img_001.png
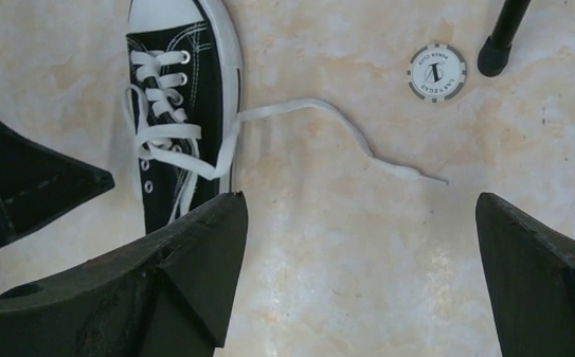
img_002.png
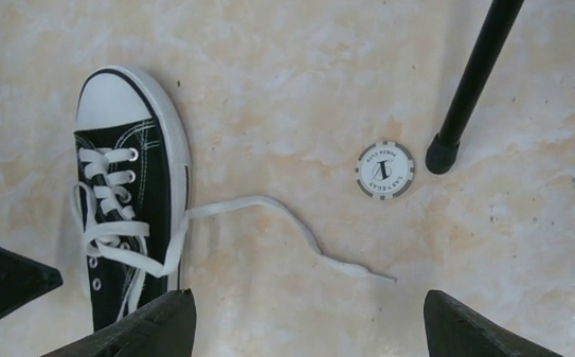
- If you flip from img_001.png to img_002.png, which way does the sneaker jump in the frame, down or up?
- down
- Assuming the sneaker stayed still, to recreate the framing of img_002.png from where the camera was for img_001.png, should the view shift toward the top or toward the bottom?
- toward the top
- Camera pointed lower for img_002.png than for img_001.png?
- no
